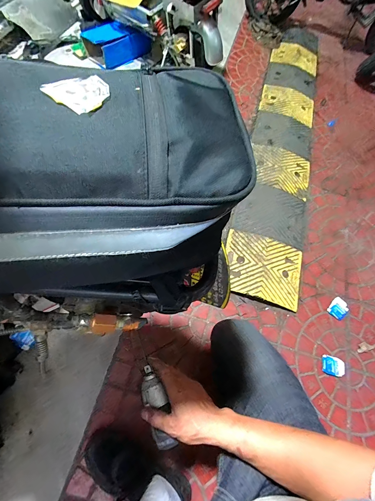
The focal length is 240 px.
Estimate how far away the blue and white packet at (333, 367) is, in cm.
81.2
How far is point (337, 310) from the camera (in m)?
0.895
